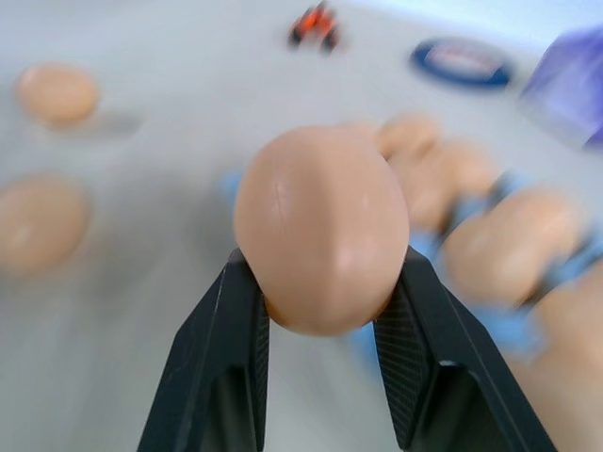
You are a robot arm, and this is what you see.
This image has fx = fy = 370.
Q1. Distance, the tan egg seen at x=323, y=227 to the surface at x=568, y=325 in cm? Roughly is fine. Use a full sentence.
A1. Between the tan egg seen at x=323, y=227 and the surface at x=568, y=325, the distance is 13 centimeters.

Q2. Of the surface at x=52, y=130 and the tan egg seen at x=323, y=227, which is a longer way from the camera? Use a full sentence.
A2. Of the surface at x=52, y=130 and the tan egg seen at x=323, y=227, the one with the larger depth is the surface at x=52, y=130.

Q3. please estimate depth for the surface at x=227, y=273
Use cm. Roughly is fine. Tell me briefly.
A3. The depth of the surface at x=227, y=273 is 7 centimeters.

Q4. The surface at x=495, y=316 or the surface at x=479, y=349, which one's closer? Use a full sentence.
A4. Of the surface at x=479, y=349 and the surface at x=495, y=316, the lower depth value goes to the surface at x=479, y=349.

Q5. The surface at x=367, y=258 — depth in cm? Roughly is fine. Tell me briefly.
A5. The depth of the surface at x=367, y=258 is 7 centimeters.

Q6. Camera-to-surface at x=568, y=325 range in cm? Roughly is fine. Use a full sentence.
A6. From where the picture was taken, the surface at x=568, y=325 is about 14 centimeters away.

